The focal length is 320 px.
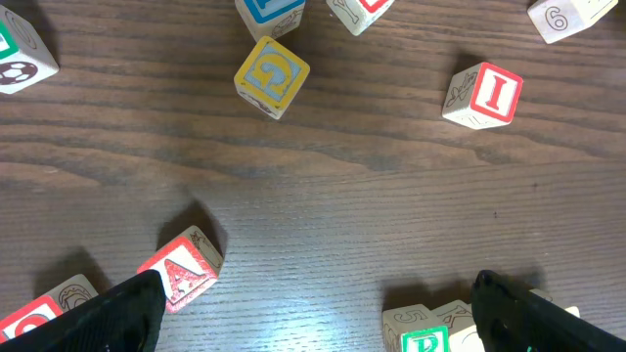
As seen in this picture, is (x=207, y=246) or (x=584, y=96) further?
(x=584, y=96)

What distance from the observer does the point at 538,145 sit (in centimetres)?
23.0

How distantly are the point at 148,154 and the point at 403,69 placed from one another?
0.553ft

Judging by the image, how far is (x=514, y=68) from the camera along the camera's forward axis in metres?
0.225

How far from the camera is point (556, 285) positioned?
0.776ft

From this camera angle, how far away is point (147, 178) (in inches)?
7.30

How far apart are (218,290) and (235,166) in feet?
0.253

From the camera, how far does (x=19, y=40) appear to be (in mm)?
150

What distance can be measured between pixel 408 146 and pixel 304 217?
0.084 meters

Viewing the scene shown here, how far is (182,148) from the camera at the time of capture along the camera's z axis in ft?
0.618

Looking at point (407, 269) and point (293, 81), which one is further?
point (407, 269)

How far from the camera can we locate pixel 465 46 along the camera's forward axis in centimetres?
21.8

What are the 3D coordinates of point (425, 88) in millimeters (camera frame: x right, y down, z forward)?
(74, -59, 214)

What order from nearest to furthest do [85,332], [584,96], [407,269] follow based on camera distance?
[85,332] < [407,269] < [584,96]

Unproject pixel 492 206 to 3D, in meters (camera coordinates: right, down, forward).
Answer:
(0.126, 0.022, 0.225)

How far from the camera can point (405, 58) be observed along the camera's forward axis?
21.0 centimetres

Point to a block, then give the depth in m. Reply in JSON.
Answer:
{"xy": [181, 269], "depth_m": 0.161}

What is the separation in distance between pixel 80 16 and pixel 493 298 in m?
0.236
